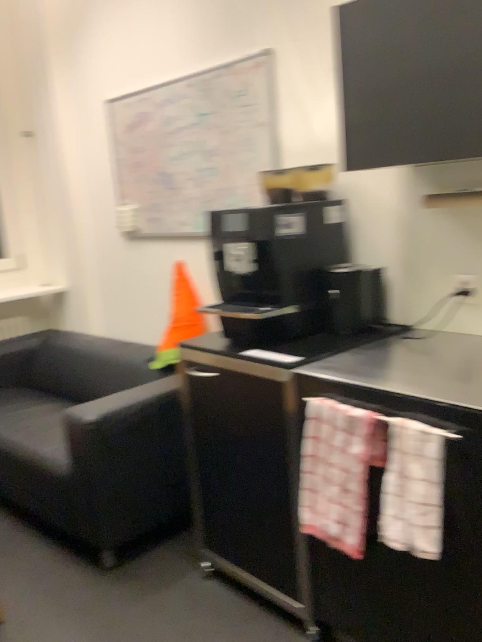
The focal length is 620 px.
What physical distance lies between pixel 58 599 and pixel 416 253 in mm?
1776

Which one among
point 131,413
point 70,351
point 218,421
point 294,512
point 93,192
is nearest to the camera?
point 294,512

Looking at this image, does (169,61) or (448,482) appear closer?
(448,482)

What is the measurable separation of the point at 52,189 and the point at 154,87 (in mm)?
1024

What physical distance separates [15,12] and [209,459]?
2.82m

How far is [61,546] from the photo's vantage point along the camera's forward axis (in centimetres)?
263

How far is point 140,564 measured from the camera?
8.04ft

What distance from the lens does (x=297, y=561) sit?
1.81 m

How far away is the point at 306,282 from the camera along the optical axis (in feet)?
7.16

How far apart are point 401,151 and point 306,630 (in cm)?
148

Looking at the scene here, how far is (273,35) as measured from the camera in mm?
2459

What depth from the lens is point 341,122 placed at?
1.72m

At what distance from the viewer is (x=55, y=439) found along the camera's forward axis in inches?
108

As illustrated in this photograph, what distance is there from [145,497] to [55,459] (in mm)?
442

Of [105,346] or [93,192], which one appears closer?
[105,346]

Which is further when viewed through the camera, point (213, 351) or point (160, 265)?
point (160, 265)

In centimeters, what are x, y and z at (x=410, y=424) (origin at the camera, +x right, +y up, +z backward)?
(39, -24, -145)

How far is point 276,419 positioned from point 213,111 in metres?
1.50

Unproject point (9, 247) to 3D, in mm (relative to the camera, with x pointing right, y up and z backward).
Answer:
(-1465, 465, -3951)

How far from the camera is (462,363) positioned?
5.82 ft

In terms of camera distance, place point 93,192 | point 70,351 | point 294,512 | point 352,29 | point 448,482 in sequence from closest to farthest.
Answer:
1. point 448,482
2. point 352,29
3. point 294,512
4. point 70,351
5. point 93,192

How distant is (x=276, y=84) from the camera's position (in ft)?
8.07

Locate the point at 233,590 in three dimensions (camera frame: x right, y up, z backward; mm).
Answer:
(-27, -956, -2207)
